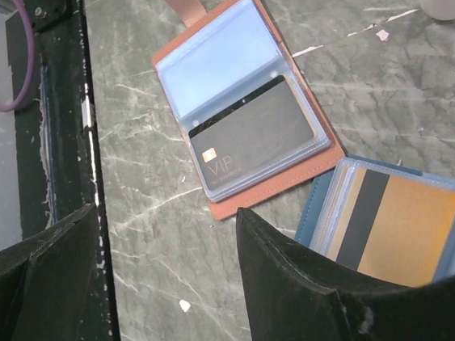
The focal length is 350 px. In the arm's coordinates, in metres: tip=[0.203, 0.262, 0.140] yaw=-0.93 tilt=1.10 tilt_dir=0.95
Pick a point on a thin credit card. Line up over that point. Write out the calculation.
Thin credit card: pixel (249, 136)
Where the gripper would land: (262, 218)
Error right in the picture ≈ -0.003 m
Error up in the picture ≈ 0.058 m
Picture right, in the arm's axes = (cos(yaw), sin(yaw)) = (cos(-0.93), sin(-0.93)) = (0.598, -0.802)
Picture up, in the arm's axes = (-sin(yaw), cos(yaw)) = (0.802, 0.598)
Move = error right * picture right + error up * picture up = -0.003 * (0.598, -0.802) + 0.058 * (0.802, 0.598) = (0.045, 0.037) m
New position = tip + move = (0.203, 0.262) + (0.045, 0.037) = (0.248, 0.299) m
Length of the move = sqrt(0.045^2 + 0.037^2) = 0.058 m
Already lined up (within 0.02 m)? 0.058 >= 0.02, so no
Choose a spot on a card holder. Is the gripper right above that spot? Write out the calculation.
Card holder: pixel (223, 59)
Where the gripper would land: (262, 218)
Error right in the picture ≈ -0.022 m
Error up in the picture ≈ 0.123 m
Picture right, in the arm's axes = (cos(yaw), sin(yaw)) = (cos(-0.93), sin(-0.93)) = (0.598, -0.802)
Picture up, in the arm's axes = (-sin(yaw), cos(yaw)) = (0.802, 0.598)
Move = error right * picture right + error up * picture up = -0.022 * (0.598, -0.802) + 0.123 * (0.802, 0.598) = (0.085, 0.091) m
New position = tip + move = (0.203, 0.262) + (0.085, 0.091) = (0.288, 0.353) m
Length of the move = sqrt(0.085^2 + 0.091^2) = 0.125 m
Lined up (within 0.02 m)? 0.125 >= 0.02, so no
